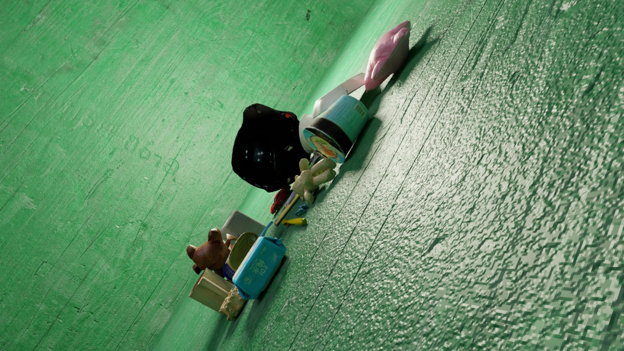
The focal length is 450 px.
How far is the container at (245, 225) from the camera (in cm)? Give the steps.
Edges: (228, 217), (259, 234)
Actual span: about 11.1 cm
Span in pixels = sqrt((259 - 228)^2 + (234 - 217)^2) = 35 px
Distance = focal length * actual span / span in pixels = 450 * 11.1 / 35 = 142.7 cm
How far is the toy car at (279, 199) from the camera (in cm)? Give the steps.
Edges: (290, 186), (270, 213)
Actual span: about 10.4 cm
Span in pixels = sqrt((290 - 270)^2 + (213 - 186)^2) = 34 px
Distance = focal length * actual span / span in pixels = 450 * 10.4 / 34 = 137.6 cm
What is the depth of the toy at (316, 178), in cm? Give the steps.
Edges: (333, 161), (300, 198)
Actual span: about 11.1 cm
Span in pixels = sqrt((333 - 300)^2 + (198 - 161)^2) = 50 px
Distance = focal length * actual span / span in pixels = 450 * 11.1 / 50 = 99.9 cm
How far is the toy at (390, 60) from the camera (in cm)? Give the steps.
Edges: (407, 20), (368, 90)
Actual span: about 18.3 cm
Span in pixels = sqrt((407 - 368)^2 + (90 - 20)^2) = 80 px
Distance = focal length * actual span / span in pixels = 450 * 18.3 / 80 = 102.9 cm
